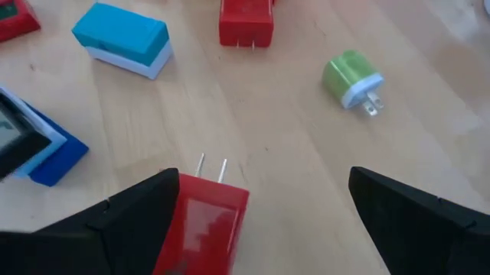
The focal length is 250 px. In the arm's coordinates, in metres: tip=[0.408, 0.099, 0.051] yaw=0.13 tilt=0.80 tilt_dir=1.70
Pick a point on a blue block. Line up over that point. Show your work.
Blue block: pixel (48, 173)
Going straight down, the gripper lands at: (259, 205)
Offset right in the picture ≈ -0.137 m
Offset up in the picture ≈ 0.015 m
Picture right, in the arm's axes = (cos(yaw), sin(yaw)) = (cos(0.13), sin(0.13)) = (0.992, 0.130)
Picture up, in the arm's axes = (-sin(yaw), cos(yaw)) = (-0.130, 0.992)
Move = offset right × picture right + offset up × picture up = -0.137 × (0.992, 0.130) + 0.015 × (-0.130, 0.992) = (-0.138, -0.003) m
Target = tip + move = (0.408, 0.099) + (-0.138, -0.003) = (0.270, 0.096) m
Length of the move = √((-0.138)² + (-0.003)²) = 0.138 m
Already lined up (within 0.02 m)? 0.138 ≥ 0.02, so no
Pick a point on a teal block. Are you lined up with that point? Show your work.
Teal block: pixel (112, 30)
Going straight down, the gripper lands at: (259, 205)
Offset right in the picture ≈ -0.110 m
Offset up in the picture ≈ 0.119 m
Picture right, in the arm's axes = (cos(yaw), sin(yaw)) = (cos(0.13), sin(0.13)) = (0.992, 0.130)
Picture up, in the arm's axes = (-sin(yaw), cos(yaw)) = (-0.130, 0.992)
Move = offset right × picture right + offset up × picture up = -0.110 × (0.992, 0.130) + 0.119 × (-0.130, 0.992) = (-0.125, 0.104) m
Target = tip + move = (0.408, 0.099) + (-0.125, 0.104) = (0.283, 0.203) m
Length of the move = √((-0.125)² + 0.104²) = 0.163 m
Lined up (within 0.02 m)? 0.163 ≥ 0.02, so no
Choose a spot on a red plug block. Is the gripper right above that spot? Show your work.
Red plug block: pixel (246, 14)
Going straight down, the gripper lands at: (259, 205)
Offset right in the picture ≈ -0.011 m
Offset up in the picture ≈ 0.149 m
Picture right, in the arm's axes = (cos(yaw), sin(yaw)) = (cos(0.13), sin(0.13)) = (0.992, 0.130)
Picture up, in the arm's axes = (-sin(yaw), cos(yaw)) = (-0.130, 0.992)
Move = offset right × picture right + offset up × picture up = -0.011 × (0.992, 0.130) + 0.149 × (-0.130, 0.992) = (-0.030, 0.146) m
Target = tip + move = (0.408, 0.099) + (-0.030, 0.146) = (0.378, 0.245) m
Length of the move = √((-0.030)² + 0.146²) = 0.149 m
Lined up (within 0.02 m)? 0.149 ≥ 0.02, so no
